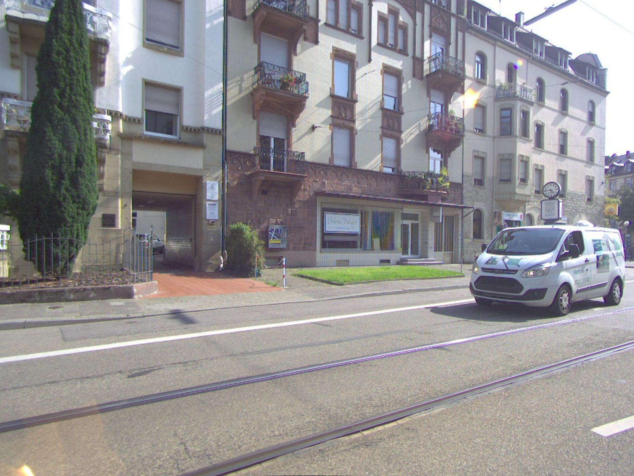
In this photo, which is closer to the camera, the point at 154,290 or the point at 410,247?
the point at 154,290

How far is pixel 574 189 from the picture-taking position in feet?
115

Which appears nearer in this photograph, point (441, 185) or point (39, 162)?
point (39, 162)

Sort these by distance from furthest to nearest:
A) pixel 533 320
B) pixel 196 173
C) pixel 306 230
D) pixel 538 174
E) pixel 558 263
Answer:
1. pixel 538 174
2. pixel 306 230
3. pixel 196 173
4. pixel 558 263
5. pixel 533 320

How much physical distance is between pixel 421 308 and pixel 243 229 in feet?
27.5

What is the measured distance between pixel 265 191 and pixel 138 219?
22.6 meters

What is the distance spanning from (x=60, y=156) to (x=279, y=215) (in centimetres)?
1047

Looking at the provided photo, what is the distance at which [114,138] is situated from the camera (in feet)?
47.1

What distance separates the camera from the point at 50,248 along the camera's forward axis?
29.6 feet

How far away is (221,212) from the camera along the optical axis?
16896mm

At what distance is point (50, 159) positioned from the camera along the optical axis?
29.3 feet

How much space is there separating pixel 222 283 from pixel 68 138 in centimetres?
559

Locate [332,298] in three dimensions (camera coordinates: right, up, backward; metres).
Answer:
(0.42, -1.57, -10.66)

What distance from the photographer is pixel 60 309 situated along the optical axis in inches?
312

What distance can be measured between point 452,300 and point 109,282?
8650 millimetres

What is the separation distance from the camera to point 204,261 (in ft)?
53.6

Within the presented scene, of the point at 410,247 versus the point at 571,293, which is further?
the point at 410,247

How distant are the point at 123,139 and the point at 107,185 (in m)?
1.82

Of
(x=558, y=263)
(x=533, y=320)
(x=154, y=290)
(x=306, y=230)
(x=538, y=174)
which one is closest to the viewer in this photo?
(x=533, y=320)

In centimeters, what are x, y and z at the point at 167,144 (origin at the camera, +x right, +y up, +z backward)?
(-600, 358, -1552)

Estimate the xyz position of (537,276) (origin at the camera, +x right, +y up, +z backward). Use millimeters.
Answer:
(4841, -810, -8633)

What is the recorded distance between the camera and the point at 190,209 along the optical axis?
55.9 ft

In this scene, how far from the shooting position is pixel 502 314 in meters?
8.33
